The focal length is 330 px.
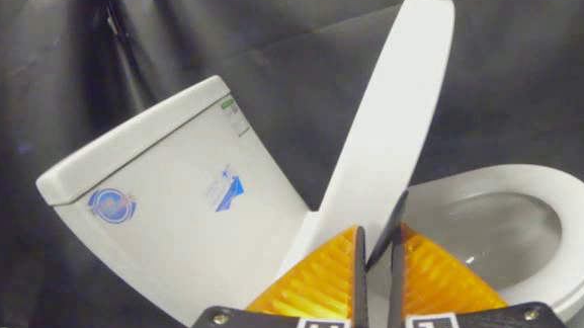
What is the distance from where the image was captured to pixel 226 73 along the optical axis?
0.82 meters

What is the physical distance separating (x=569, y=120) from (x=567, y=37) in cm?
22.2

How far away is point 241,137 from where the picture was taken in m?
0.54

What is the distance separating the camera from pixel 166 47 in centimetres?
72.3

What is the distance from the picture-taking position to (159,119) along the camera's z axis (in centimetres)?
39.4

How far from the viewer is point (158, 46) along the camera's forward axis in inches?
28.10

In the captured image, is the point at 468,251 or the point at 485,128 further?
the point at 485,128

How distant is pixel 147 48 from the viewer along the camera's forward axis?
71.0cm

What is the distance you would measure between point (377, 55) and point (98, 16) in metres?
0.70

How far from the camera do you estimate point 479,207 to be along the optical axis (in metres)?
0.41

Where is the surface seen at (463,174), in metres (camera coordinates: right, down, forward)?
(0.244, 0.025, 0.438)

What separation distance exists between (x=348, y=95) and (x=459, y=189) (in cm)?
38.7

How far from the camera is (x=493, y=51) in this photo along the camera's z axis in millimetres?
534

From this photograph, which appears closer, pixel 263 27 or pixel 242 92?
pixel 263 27

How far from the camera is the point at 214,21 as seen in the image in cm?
74.4

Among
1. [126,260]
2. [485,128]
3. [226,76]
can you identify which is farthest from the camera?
[226,76]

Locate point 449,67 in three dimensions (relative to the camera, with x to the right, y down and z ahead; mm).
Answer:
(319, -222, 594)

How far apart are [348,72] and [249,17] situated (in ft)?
0.93

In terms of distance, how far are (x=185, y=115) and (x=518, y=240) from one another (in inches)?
18.99

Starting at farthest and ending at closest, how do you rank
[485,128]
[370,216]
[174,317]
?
[485,128] > [174,317] > [370,216]

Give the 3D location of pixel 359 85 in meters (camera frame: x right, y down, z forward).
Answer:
(0.147, -0.197, 0.700)

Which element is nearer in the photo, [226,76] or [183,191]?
[183,191]

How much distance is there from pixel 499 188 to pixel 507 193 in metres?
0.01
